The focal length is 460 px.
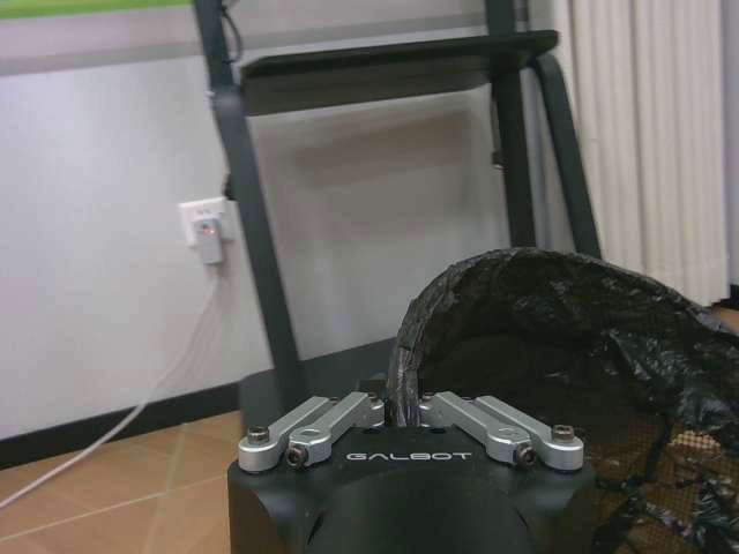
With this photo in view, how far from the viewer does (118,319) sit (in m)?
0.863

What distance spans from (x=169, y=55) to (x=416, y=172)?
1.669 ft

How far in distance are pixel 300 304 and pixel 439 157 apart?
42.3 centimetres

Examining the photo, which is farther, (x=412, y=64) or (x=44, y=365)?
(x=44, y=365)

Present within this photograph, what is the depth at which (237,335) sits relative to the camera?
3.023 ft

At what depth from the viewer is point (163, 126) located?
0.823 meters

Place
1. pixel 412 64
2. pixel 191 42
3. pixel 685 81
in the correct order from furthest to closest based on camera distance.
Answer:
pixel 685 81 → pixel 191 42 → pixel 412 64

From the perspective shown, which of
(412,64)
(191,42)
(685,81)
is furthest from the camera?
(685,81)

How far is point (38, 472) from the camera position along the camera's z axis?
82.2cm

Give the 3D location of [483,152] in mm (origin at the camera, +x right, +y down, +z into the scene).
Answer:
(242, -284, 977)

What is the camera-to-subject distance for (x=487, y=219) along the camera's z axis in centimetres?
100.8

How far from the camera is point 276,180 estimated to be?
2.911 feet

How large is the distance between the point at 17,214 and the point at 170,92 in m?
0.342

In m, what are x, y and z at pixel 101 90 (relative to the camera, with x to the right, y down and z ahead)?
(-0.474, -0.341, 0.790)

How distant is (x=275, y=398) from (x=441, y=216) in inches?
20.08

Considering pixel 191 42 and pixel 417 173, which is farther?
pixel 417 173

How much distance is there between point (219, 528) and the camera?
0.609 m

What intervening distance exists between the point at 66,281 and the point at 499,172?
35.06 inches

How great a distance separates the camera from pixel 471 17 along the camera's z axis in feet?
3.026

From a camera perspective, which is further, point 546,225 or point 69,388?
point 546,225

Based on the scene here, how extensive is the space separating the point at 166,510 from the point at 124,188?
0.555 metres

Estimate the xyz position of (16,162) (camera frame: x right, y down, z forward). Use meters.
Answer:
(-0.613, -0.212, 0.780)

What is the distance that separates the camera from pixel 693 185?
936 millimetres
